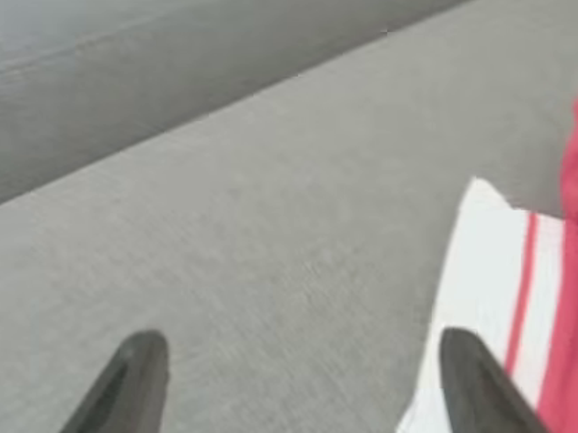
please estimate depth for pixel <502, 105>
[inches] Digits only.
12.8

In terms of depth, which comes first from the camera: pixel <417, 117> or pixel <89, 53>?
pixel <417, 117>

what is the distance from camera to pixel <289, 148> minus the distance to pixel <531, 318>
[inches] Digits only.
3.7

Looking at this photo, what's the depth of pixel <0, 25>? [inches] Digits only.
15.9

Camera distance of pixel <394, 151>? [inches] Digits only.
12.0

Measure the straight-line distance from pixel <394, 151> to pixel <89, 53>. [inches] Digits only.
8.3

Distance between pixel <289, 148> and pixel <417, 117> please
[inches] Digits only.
2.4

